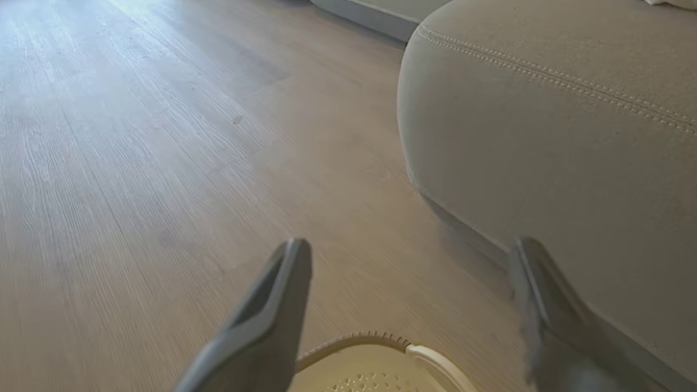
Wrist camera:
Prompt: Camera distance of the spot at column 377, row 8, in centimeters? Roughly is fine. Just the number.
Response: 134

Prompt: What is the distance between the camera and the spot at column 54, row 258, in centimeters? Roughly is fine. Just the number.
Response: 94

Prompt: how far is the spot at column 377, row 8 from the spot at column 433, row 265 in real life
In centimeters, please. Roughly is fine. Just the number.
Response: 85

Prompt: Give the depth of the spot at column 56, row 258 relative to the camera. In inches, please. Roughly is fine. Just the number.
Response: 37

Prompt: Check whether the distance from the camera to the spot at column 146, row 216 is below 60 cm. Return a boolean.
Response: false

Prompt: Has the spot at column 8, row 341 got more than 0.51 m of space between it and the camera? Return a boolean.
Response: true

